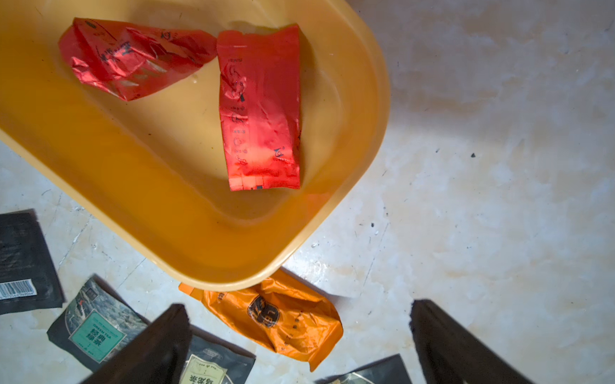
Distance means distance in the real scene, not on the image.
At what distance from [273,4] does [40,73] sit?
0.557ft

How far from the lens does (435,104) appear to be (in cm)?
18.3

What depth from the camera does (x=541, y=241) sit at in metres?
0.206

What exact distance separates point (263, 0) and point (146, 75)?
0.092 metres

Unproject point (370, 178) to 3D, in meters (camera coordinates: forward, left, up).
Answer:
(0.195, -0.051, 0.011)

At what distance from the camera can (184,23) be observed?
168 mm

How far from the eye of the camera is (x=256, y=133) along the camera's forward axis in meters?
0.159

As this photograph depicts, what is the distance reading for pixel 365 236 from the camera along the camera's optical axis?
0.206 meters

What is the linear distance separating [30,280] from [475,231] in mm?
403

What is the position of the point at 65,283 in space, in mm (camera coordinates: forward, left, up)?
(217, 230, -81)

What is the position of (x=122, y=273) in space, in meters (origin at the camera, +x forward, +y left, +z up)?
(0.214, 0.172, -0.071)

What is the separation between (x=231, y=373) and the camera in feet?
0.767

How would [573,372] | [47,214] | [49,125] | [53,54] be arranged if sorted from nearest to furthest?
[49,125]
[53,54]
[47,214]
[573,372]

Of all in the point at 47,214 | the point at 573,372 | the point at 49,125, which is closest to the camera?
the point at 49,125

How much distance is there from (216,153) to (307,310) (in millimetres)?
147

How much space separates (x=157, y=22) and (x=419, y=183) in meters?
0.229

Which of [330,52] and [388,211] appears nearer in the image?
[330,52]

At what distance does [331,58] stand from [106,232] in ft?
0.765

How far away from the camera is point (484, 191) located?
0.197 meters

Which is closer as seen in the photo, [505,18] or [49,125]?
[49,125]

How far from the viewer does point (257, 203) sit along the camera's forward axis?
0.199 metres

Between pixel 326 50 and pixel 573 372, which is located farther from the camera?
pixel 573 372

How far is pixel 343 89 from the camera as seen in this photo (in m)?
0.171
